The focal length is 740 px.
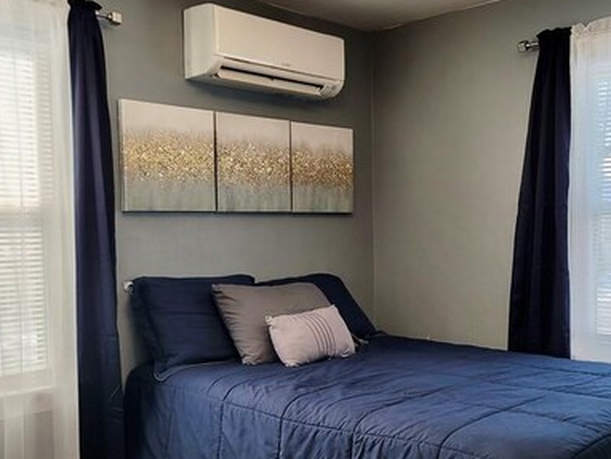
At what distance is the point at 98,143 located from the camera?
3019mm

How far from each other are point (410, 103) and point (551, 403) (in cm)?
220

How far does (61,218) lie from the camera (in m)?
2.87

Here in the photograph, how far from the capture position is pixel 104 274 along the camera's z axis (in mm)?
2992

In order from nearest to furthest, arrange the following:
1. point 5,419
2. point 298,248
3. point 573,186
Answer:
point 5,419 → point 573,186 → point 298,248

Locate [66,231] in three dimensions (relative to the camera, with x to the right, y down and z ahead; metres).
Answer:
(-0.91, 0.01, 2.88)

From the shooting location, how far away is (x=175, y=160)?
11.0 feet

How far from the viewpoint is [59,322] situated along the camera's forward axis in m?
2.86

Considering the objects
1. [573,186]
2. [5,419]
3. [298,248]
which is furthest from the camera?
[298,248]

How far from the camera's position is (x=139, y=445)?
3010mm

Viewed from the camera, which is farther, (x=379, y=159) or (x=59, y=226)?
(x=379, y=159)

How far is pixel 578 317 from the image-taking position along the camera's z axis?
328 cm

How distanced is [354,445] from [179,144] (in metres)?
1.73

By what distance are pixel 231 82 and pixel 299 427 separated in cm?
176

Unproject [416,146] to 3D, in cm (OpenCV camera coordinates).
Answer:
(61, -46, 406)

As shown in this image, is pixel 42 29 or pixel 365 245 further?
pixel 365 245

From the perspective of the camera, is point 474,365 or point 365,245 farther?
point 365,245

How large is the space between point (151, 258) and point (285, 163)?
882 mm

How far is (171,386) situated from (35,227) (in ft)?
2.60

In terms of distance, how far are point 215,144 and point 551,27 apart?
1.67 metres

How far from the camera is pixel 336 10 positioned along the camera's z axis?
12.7 ft

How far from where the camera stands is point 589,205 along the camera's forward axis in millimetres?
3262

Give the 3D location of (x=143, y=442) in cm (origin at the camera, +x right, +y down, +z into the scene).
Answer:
(-66, 86, 300)
